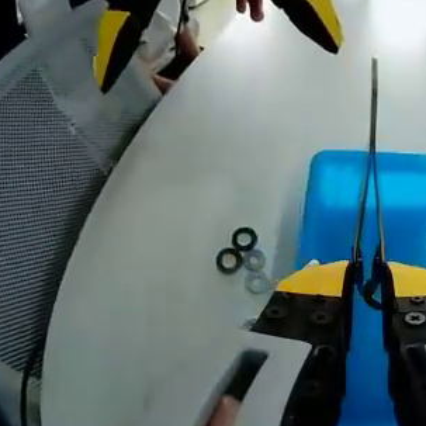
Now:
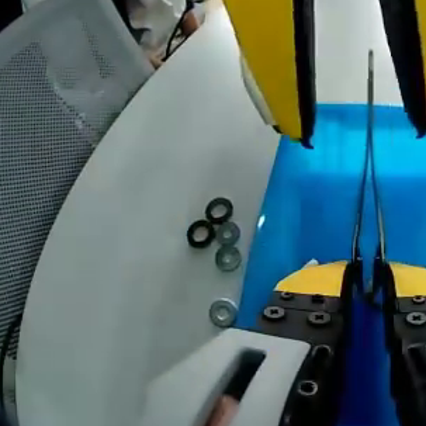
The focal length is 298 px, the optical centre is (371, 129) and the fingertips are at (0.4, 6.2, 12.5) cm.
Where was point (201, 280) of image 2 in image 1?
[230, 303]
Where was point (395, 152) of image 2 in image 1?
[394, 186]
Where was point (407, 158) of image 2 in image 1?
[405, 190]
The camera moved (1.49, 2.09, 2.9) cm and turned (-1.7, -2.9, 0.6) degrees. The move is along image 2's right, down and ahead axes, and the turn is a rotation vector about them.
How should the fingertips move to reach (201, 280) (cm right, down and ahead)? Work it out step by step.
Same point in image 1: (230, 303)
Lens distortion: too large to triangulate
Depth by eye ≈ 12.8 cm
Right of the camera ≈ -9.3 cm
Down from the camera ≈ 8.2 cm
From the fingertips = (right, down, depth) − fingertips = (-9.3, 8.2, 12.8) − (0.4, 6.2, 12.5) = (-9.7, 2.0, 0.3) cm
Would closing now pinch that exact spot? no
